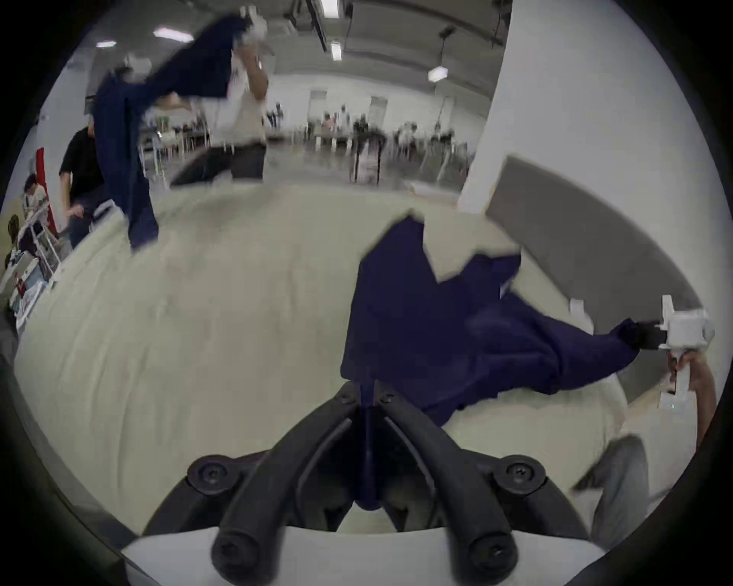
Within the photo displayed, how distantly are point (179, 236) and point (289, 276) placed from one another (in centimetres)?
37.7

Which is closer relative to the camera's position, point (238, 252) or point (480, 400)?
point (480, 400)

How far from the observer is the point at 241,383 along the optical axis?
23.4 cm

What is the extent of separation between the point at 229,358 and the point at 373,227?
511mm

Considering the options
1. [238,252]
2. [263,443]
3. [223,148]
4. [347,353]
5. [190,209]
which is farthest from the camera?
[223,148]

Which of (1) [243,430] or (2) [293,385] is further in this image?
(2) [293,385]

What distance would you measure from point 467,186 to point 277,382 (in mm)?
1616

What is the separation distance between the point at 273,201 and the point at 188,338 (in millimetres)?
553

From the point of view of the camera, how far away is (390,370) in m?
0.254

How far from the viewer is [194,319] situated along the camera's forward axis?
0.280 metres

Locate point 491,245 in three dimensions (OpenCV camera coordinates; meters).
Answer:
(0.472, -0.182, 0.726)

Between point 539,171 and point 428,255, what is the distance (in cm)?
69.2

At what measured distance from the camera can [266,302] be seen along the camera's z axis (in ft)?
1.119

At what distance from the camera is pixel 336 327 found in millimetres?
334

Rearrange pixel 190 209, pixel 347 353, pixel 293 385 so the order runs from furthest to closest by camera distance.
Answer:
1. pixel 190 209
2. pixel 347 353
3. pixel 293 385

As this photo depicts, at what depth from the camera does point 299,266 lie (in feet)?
1.391

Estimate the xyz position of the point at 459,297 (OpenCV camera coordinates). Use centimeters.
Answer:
(19.1, 0.7, 42.2)

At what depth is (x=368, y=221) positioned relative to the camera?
64.6 cm

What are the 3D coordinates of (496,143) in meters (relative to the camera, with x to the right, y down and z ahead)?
(0.797, -0.931, 0.974)

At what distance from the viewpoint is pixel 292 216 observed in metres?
0.590

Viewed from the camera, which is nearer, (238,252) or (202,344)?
(202,344)

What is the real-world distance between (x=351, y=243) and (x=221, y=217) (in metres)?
0.402

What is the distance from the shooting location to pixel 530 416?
26.0 centimetres
